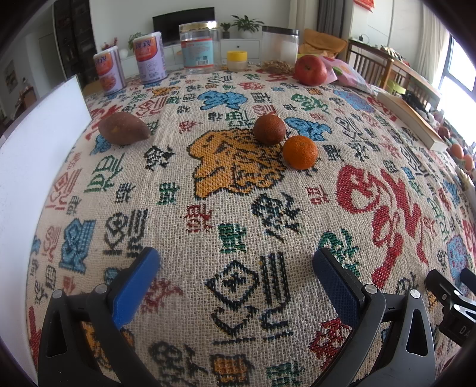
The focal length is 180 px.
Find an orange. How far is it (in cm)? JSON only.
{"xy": [300, 149], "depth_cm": 14.3}
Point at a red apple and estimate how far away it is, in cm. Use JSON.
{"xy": [309, 69], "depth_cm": 26.5}
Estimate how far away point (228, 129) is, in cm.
19.1
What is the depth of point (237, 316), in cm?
8.8
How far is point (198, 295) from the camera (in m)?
0.095
